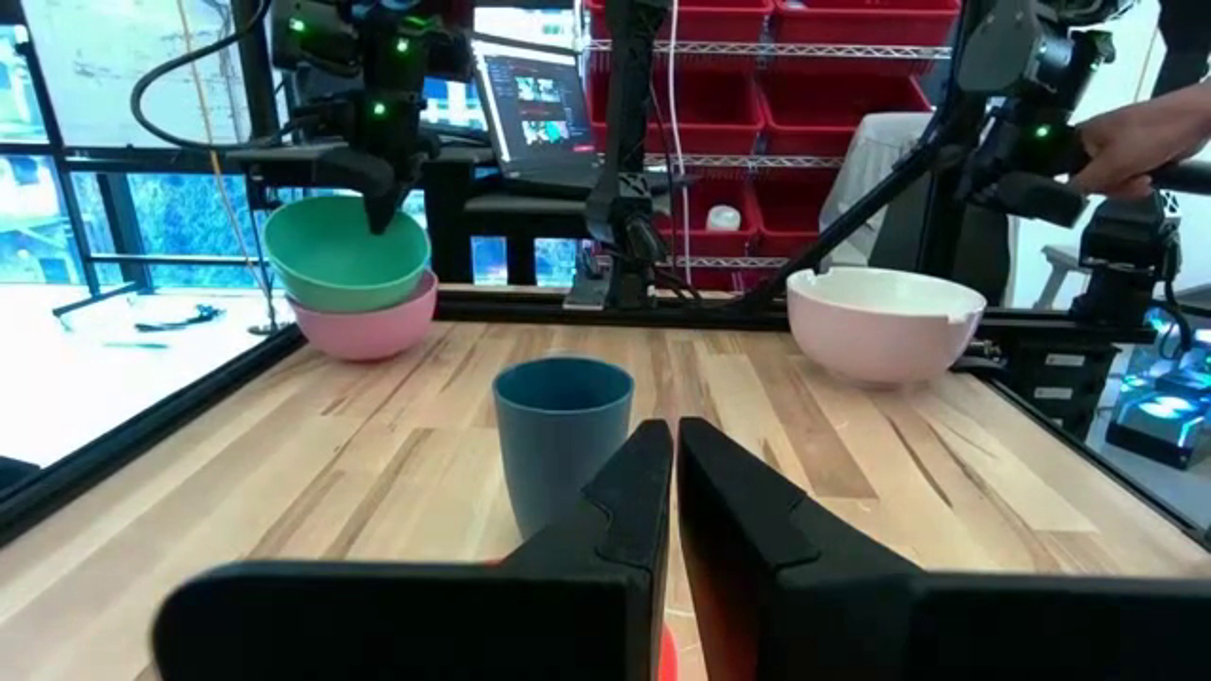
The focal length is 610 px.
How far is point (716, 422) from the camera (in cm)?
52.2
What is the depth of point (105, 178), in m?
3.101
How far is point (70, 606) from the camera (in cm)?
31.5
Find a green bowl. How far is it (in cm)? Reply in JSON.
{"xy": [351, 271], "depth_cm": 65.4}
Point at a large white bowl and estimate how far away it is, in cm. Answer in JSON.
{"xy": [884, 322], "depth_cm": 53.6}
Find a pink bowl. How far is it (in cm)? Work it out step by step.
Location: (360, 337)
Edges: (302, 334), (434, 309)
Size in pixels = sqrt((434 - 302)^2 + (334 - 309)^2) = 134 px
Real size ≈ 12.7 cm
Depth = focal length * real size / size in pixels = 610 * 12.7 / 134 = 57.8 cm
